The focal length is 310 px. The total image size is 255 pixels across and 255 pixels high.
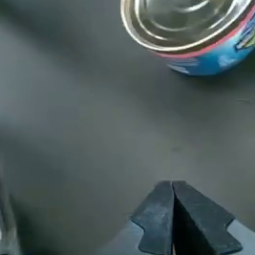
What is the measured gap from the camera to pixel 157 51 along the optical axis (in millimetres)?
184

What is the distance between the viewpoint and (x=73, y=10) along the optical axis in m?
0.31

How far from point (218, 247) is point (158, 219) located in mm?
17

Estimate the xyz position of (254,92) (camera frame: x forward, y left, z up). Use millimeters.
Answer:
(189, -79, 22)

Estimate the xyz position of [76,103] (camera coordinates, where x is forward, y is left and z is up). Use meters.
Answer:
(0.271, 0.044, 0.020)

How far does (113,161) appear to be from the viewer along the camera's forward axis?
23.2 centimetres

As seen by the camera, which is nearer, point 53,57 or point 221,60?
point 221,60

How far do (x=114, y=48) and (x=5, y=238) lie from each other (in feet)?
0.60

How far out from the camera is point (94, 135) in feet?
0.82

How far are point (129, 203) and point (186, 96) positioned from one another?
84 millimetres

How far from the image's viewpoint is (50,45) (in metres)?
0.31

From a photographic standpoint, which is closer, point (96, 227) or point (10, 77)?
point (96, 227)

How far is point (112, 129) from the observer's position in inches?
9.51

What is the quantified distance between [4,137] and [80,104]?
0.10 meters

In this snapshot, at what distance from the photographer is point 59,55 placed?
0.30 meters

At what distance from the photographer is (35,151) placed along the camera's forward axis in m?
0.28

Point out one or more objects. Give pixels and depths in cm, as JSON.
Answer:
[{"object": "tin", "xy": [201, 10], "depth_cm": 17.3}]

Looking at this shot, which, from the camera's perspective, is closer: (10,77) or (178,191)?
(178,191)
